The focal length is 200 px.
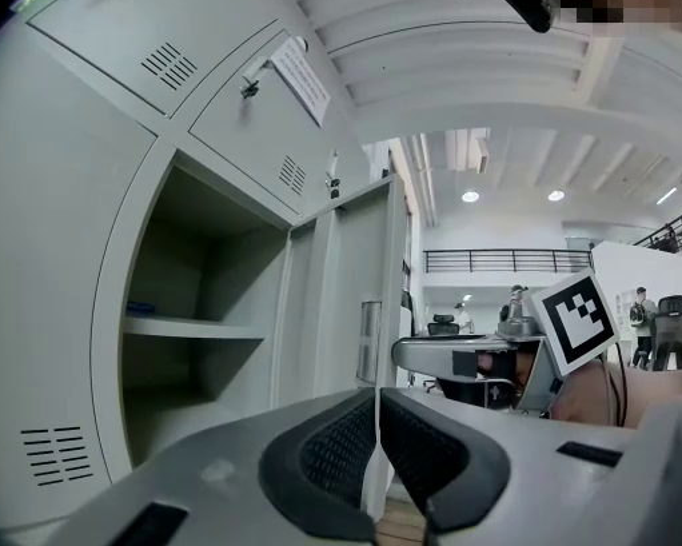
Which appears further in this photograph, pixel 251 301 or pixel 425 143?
pixel 425 143

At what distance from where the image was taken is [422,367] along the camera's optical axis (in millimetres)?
152

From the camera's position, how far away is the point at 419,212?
6252 millimetres

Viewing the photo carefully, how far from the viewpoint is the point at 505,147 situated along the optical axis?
3348 millimetres

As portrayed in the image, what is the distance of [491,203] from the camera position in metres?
5.190

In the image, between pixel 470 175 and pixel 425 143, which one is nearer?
pixel 425 143

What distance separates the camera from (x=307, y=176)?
0.447m

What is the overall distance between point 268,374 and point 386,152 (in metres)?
3.207

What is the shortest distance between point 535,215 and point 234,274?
7.515 meters

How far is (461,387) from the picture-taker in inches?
6.32

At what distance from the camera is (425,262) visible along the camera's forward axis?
248.26 inches

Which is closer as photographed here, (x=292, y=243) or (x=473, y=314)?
(x=292, y=243)

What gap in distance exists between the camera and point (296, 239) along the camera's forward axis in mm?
404

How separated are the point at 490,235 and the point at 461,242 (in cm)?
96.1

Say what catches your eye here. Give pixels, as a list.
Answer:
- door (355,283)

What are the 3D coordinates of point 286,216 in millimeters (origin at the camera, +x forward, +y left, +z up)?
(391, 107, 109)

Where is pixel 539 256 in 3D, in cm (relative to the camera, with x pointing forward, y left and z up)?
(435.9, -587.3, 62.2)

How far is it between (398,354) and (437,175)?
6.035m
